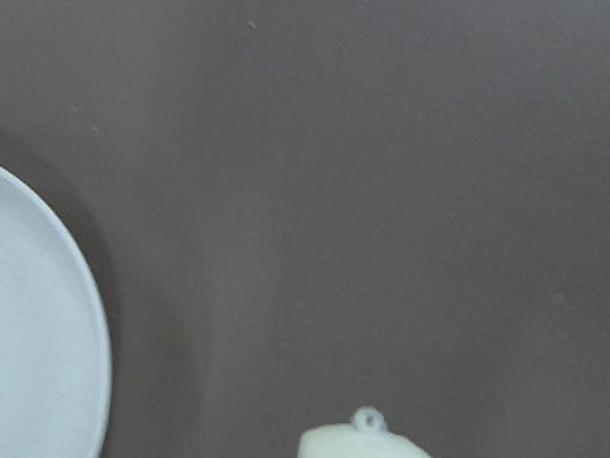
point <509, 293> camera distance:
27.6cm
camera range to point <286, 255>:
29.2cm
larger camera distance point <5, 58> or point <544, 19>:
point <5, 58>
